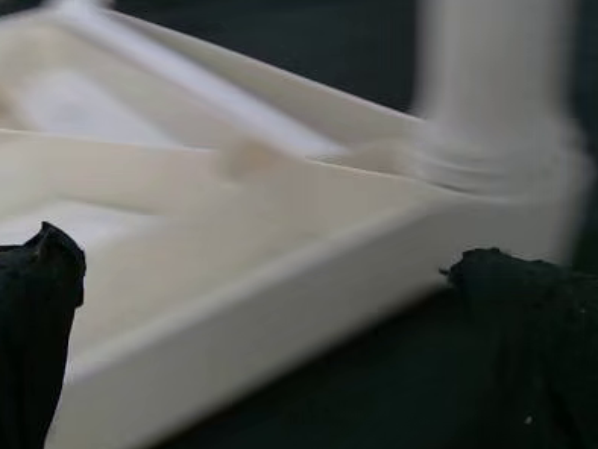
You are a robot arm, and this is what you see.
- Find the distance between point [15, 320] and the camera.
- 72mm
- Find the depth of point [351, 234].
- 181mm
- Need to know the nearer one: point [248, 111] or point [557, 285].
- point [557, 285]
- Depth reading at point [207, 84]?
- 302mm
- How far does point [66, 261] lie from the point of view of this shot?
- 93mm
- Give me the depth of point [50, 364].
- 83mm
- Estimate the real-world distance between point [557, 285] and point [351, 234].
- 99mm
